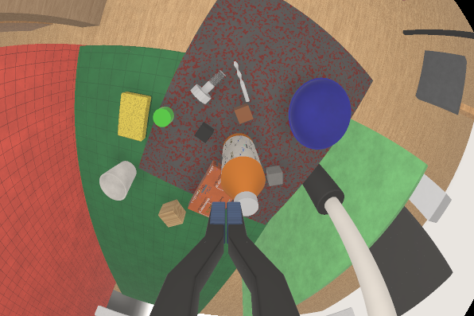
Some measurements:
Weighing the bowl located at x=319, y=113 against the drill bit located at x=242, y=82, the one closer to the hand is the drill bit.
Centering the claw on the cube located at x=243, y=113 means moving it 32 mm right and 31 mm up.
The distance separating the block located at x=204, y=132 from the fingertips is 235 mm.
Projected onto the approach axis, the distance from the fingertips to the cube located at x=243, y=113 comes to 229 mm.
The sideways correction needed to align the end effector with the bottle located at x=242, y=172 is 22 mm right.
